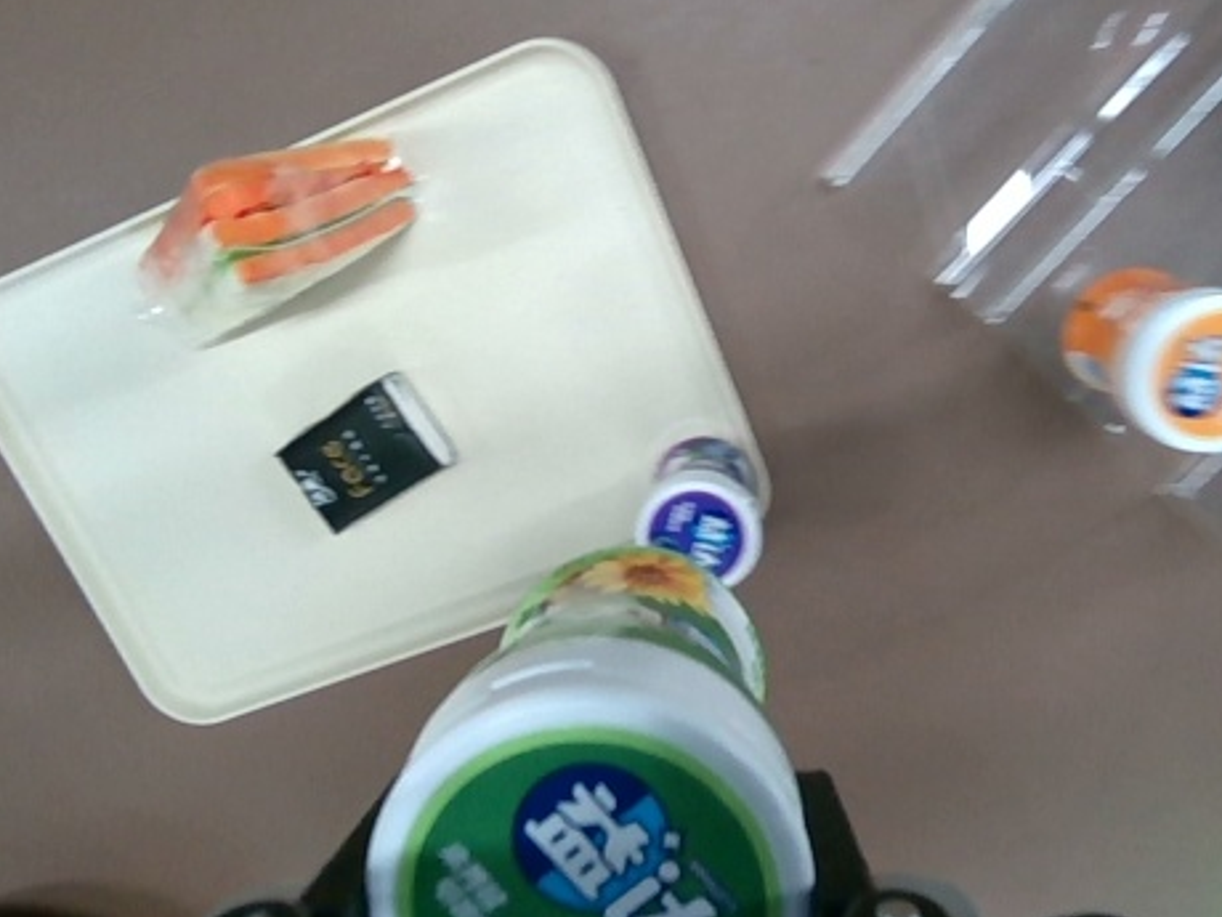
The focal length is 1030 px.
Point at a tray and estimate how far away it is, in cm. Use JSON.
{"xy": [537, 309], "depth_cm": 51.9}
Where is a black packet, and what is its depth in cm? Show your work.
Position in the image: (378, 445)
Edge pixels: (307, 495), (427, 412)
Size in pixels = √((427 - 307)² + (495 - 412)²) = 146 px
True size ≈ 7.5 cm
Distance from the camera = focal length · true size / size in pixels = 1030 · 7.5 / 146 = 52.9 cm
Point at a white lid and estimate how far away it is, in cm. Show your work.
Position in the image: (559, 711)
Edge pixels: (367, 866), (811, 866)
Size in pixels = 811 - 367 = 444 px
True size ≈ 5.2 cm
Distance from the camera = focal length · true size / size in pixels = 1030 · 5.2 / 444 = 12.1 cm
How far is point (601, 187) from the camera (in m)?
0.499
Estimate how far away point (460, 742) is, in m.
0.117
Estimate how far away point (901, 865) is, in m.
0.599
